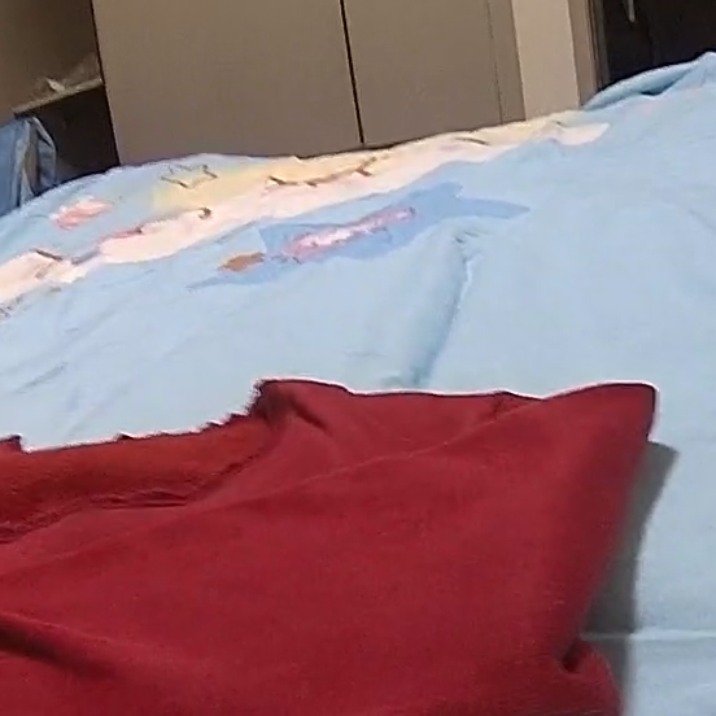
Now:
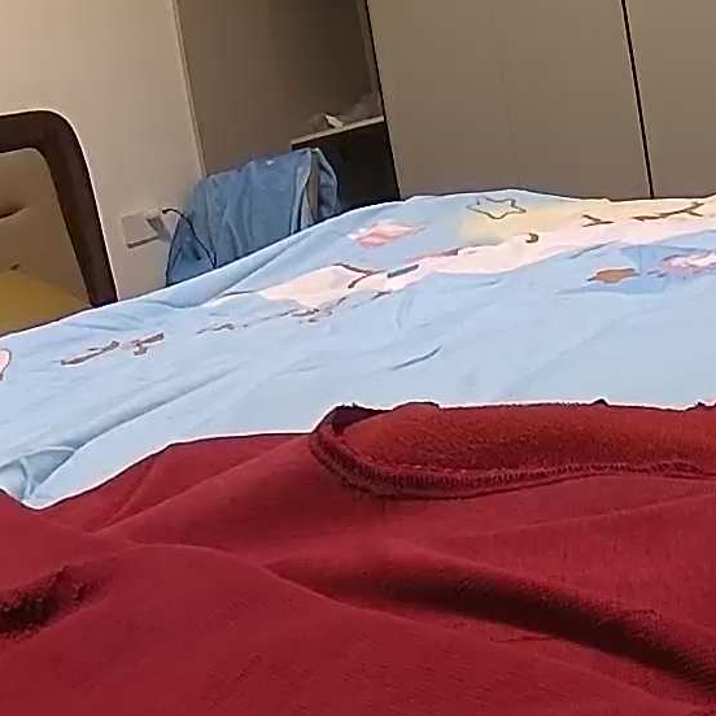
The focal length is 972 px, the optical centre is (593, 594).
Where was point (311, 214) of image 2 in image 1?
[31, 187]
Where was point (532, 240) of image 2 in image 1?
[204, 215]
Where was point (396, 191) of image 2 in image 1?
[111, 155]
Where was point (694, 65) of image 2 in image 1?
[404, 8]
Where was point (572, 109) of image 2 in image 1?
[284, 59]
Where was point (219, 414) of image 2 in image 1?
out of view
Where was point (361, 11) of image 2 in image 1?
out of view
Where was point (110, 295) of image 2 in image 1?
out of view
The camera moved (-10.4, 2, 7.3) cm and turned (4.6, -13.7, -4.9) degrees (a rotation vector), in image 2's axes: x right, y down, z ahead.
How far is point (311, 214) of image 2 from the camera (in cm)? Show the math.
Match in image 1: (31, 187)
Lens distortion: too large to triangulate
Depth ≈ 250.6 cm
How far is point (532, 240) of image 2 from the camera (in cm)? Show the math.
Match in image 1: (204, 215)
Lens distortion: too large to triangulate
Depth ≈ 114.0 cm
